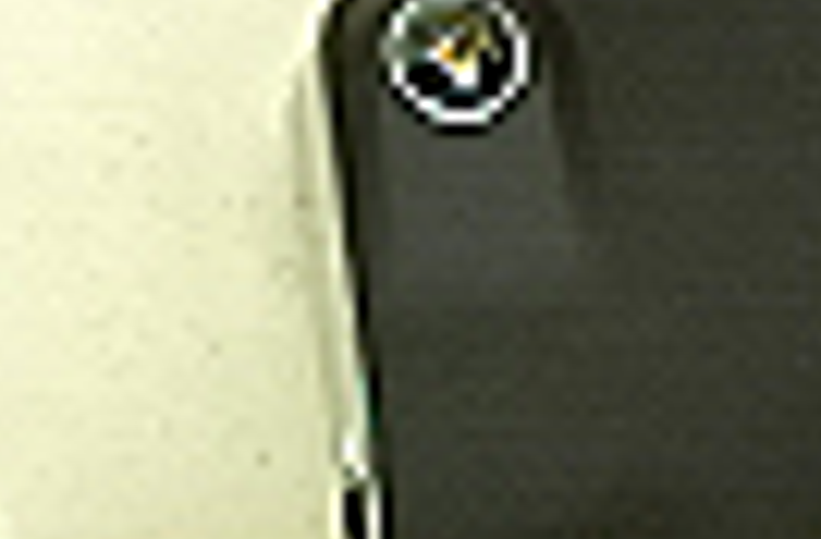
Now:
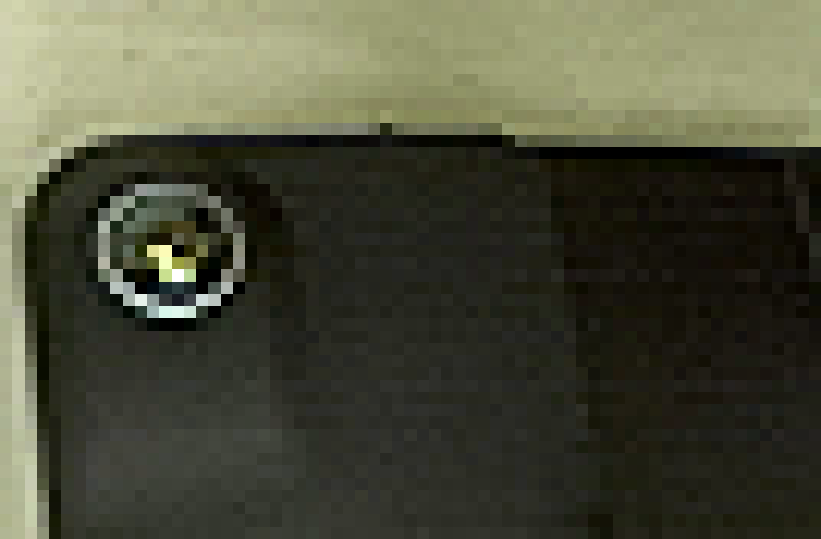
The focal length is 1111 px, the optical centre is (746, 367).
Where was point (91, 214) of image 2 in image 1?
[381, 22]
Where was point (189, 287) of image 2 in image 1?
[475, 92]
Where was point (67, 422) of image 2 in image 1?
[373, 228]
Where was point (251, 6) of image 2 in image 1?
out of view
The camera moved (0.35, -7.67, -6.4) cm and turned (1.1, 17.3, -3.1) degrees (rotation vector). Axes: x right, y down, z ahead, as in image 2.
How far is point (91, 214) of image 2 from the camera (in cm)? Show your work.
In image 1: (381, 22)
Lens distortion: small
Corrected for the turn = (381, 22) rotated by (-1.1, -17.3, 3.1) degrees = (-18, -41)
Shift in y = -41 − 214 = -255 px
Pixels from centre = -41 − 367 = -408 px
Depth = (focal length × move down − pixels from centre × move ahead) ÷ shift = (1111 × (-7.67) − (-408) × (-6.4)) ÷ (-255) = (-8521.37 − 2611.2) ÷ (-255) = -11132.57 ÷ (-255) = 43.7 cm
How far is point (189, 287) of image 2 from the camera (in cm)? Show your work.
In image 1: (475, 92)
Lens distortion: small
Corrected for the turn = (475, 92) rotated by (-1.1, -17.3, 3.1) degrees = (99, 55)
Shift in y = 55 − 287 = -232 px
Pixels from centre = 55 − 367 = -312 px
Depth = (focal length × move down − pixels from centre × move ahead) ÷ shift = (1111 × (-7.67) − (-312) × (-6.4)) ÷ (-232) = (-8521.37 − 1996.8) ÷ (-232) = -10518.17 ÷ (-232) = 45.3 cm
